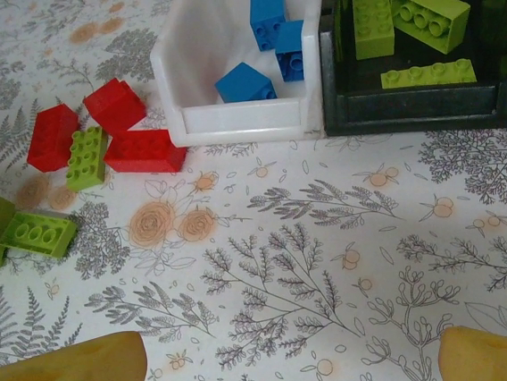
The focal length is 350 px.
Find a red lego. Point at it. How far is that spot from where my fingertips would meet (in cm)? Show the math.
Where the fingertips would meet: at (292, 347), depth ≈ 9.3 cm
Red lego: at (56, 122), depth ≈ 33.1 cm
Ahead = object depth - fingertip depth = 33.1 - 9.3 = 23.8 cm
Right of the fingertips ≈ -22.4 cm
Down from the fingertips ≈ -12.3 cm
Total distance = √(ahead² + right² + down²) = √(23.8² + (-22.4)² + (-12.3)²) = 34.9 cm
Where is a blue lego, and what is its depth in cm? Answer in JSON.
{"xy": [245, 84], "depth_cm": 27.6}
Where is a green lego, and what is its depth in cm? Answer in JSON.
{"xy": [86, 172], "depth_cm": 30.4}
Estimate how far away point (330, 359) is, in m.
0.203
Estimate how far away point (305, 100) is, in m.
0.235
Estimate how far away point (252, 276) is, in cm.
23.8
